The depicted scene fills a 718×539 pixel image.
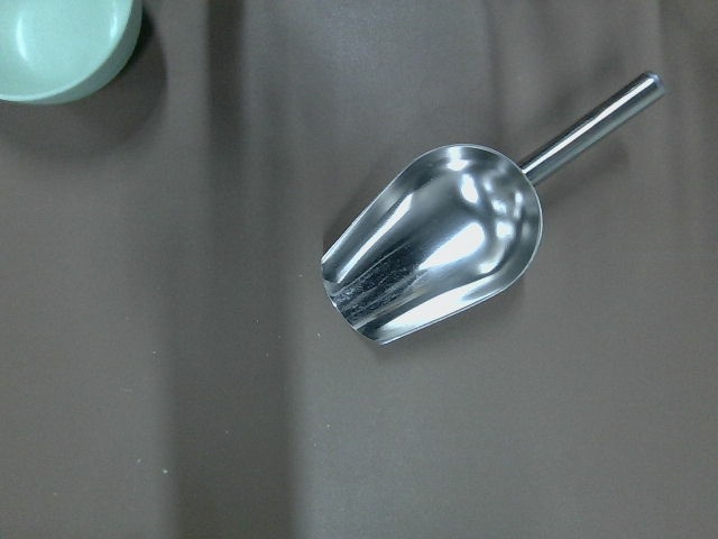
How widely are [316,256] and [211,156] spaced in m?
0.100

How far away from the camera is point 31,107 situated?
0.360 meters

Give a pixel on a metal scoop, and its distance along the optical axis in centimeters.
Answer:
(438, 241), 33.7 centimeters

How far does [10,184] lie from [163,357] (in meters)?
0.161

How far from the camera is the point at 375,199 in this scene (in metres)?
0.333

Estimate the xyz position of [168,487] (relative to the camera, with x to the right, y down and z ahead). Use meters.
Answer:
(-0.133, 0.152, 0.359)

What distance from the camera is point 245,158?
0.358 meters

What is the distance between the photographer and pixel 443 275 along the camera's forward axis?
13.31 inches

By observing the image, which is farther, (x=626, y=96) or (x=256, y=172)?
(x=256, y=172)

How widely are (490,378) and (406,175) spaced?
150 millimetres

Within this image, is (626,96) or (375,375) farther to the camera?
(375,375)

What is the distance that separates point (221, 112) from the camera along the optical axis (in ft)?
1.174

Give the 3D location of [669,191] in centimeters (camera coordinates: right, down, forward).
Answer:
(21.1, -5.2, 35.4)

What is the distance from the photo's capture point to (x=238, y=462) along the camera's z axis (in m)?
0.358

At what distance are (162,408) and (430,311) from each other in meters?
0.196

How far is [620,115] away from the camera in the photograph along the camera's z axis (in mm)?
308

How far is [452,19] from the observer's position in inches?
14.01
